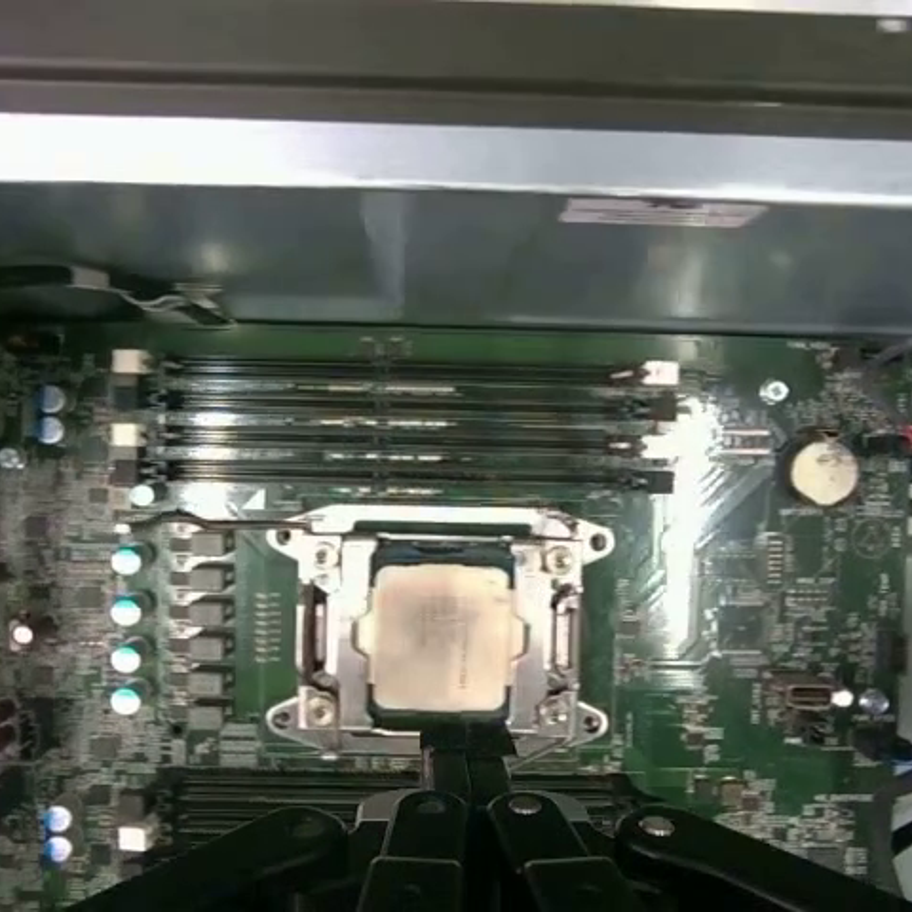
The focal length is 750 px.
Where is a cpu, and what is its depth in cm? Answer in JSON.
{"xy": [436, 639], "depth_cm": 22.1}
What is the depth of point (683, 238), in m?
0.132
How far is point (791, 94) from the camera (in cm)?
7.7
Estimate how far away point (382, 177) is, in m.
0.076
